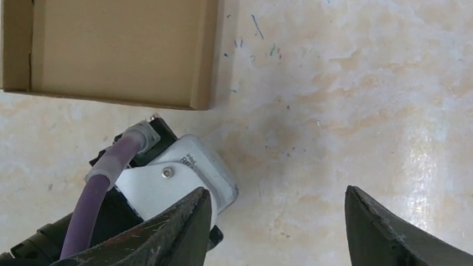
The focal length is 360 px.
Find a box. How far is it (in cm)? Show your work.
Position in the image: (110, 14)
Opposite edges: (1, 14), (216, 25)
Size in pixels = √((216 - 1)² + (25 - 14)²) = 215 px
True size ≈ 20.6 cm
Distance = focal length × true size / size in pixels = 360 × 20.6 / 215 = 34.5 cm
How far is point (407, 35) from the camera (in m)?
0.31
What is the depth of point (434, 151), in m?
0.31
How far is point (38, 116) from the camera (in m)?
0.37
